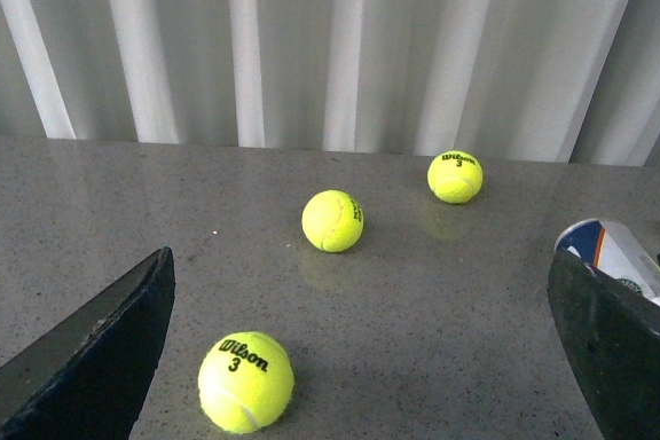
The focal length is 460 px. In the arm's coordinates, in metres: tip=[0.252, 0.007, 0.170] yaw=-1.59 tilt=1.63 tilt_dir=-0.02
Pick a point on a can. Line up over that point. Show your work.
Can: at (614, 248)
Going straight down, the gripper lands: below the picture
Gap right in the picture ≈ 0.242 m
Gap up in the picture ≈ 0.222 m
Picture right, in the arm's axes = (cos(yaw), sin(yaw)) = (cos(-1.59), sin(-1.59)) = (-0.019, -1.000)
Picture up, in the arm's axes = (-sin(yaw), cos(yaw)) = (1.000, -0.019)
Move = gap right × picture right + gap up × picture up = 0.242 × (-0.019, -1.000) + 0.222 × (1.000, -0.019) = (0.217, -0.246) m
Target = tip + move = (0.252, 0.007) + (0.217, -0.246) = (0.469, -0.239) m
Length of the move = √(0.217² + (-0.246)²) = 0.328 m
Lined up before the move (within 0.02 m)? 0.328 ≥ 0.02, so no
